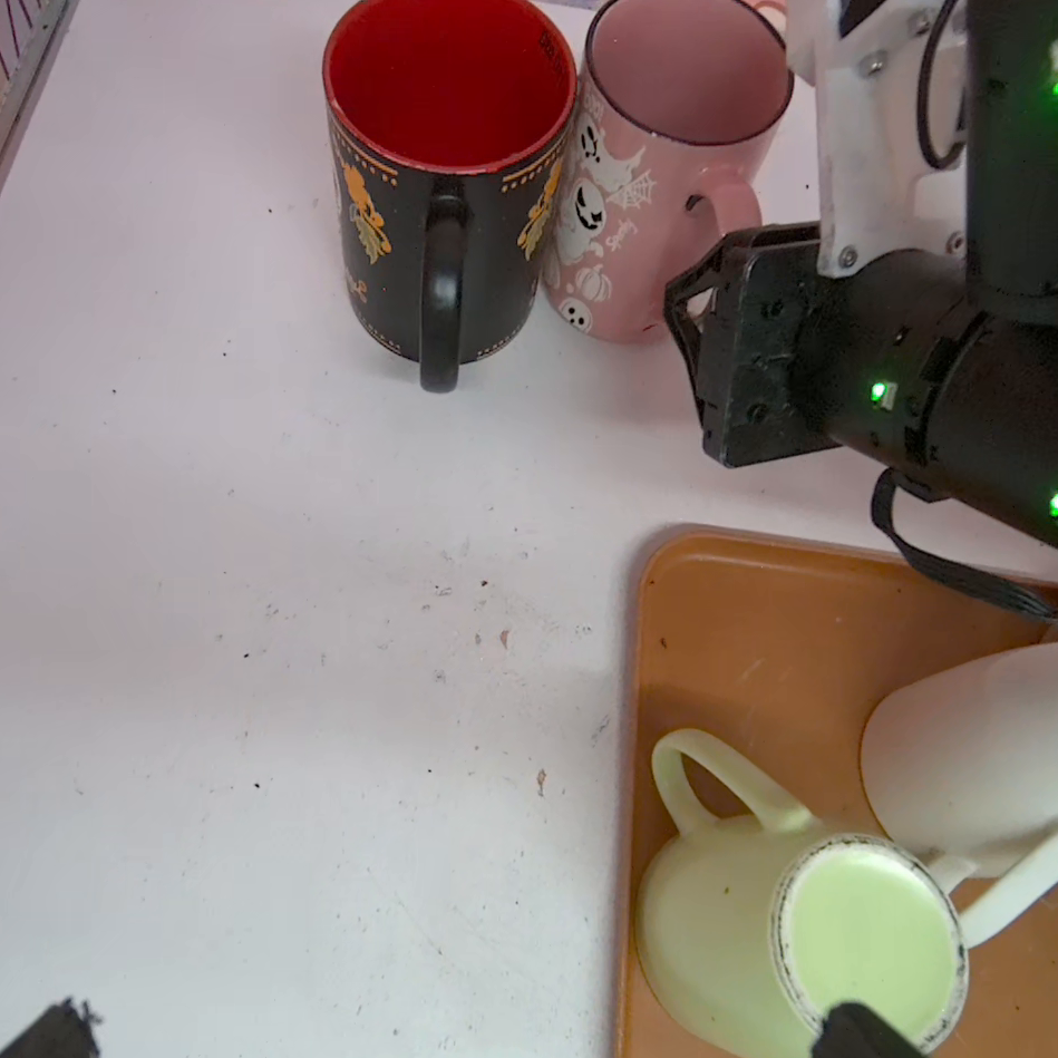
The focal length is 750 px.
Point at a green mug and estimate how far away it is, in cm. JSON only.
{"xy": [766, 931], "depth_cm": 21.7}
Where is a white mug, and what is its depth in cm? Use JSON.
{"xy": [1023, 759], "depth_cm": 25.9}
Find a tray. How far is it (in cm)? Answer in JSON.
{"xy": [712, 621], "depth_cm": 35.2}
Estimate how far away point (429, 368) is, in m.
0.307
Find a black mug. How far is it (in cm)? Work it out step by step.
Position in the image: (445, 203)
Opposite edges: (337, 195), (560, 170)
Size in the image = √((560 − 337)² + (195 − 170)²) = 224 px
True size ≈ 9.2 cm
Depth = focal length × true size ÷ size in the image = 750 × 9.2 ÷ 224 = 30.8 cm
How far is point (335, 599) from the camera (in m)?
0.348
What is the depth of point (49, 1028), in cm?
8.8
